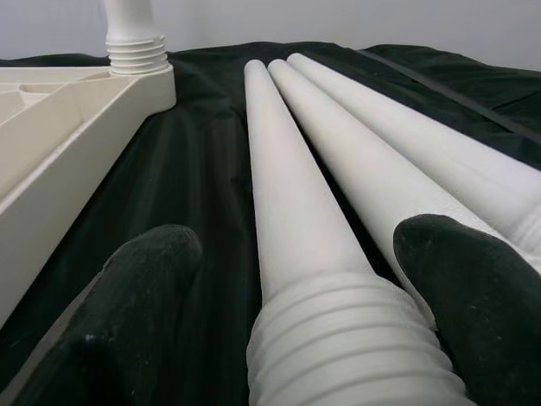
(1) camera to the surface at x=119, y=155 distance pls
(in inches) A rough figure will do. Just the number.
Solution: 10
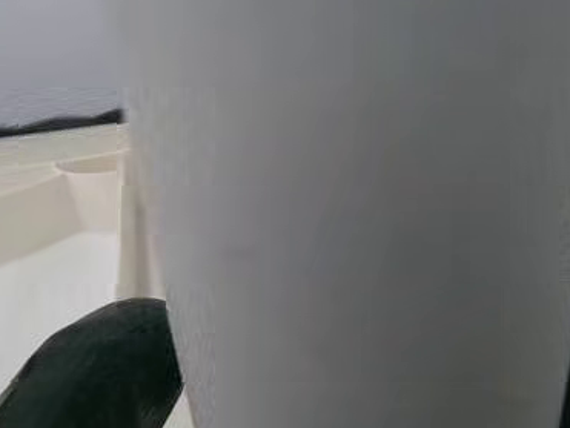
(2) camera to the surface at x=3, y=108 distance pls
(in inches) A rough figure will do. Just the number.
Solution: 17
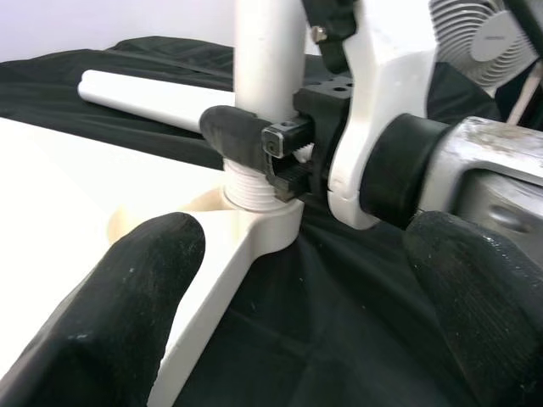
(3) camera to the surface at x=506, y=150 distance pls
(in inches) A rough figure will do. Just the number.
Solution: 4
